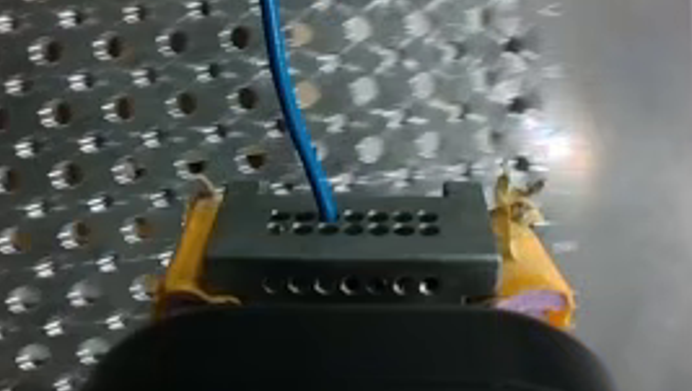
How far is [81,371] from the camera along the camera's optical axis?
0.877ft

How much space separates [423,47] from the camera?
0.260 metres

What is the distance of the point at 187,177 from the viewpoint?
0.856 ft

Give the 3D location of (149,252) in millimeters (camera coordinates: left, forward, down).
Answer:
(66, 263, 19)

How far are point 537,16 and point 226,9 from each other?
0.104 m

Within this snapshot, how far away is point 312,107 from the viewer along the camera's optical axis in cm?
26.0

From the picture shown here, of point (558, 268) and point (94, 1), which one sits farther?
point (558, 268)

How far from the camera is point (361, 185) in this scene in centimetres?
26.5

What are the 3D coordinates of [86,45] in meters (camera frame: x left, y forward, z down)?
(0.084, 0.253, -0.049)

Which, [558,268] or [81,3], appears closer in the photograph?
[81,3]

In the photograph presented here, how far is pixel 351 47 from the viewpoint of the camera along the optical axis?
0.259 meters

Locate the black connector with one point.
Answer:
(348,236)

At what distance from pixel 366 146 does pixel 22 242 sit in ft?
0.393

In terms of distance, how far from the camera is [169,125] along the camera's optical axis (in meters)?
0.258

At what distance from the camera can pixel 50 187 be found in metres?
0.258

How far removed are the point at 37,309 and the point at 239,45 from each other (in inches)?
4.40

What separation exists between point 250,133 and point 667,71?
144 mm

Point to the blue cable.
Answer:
[276, 55]
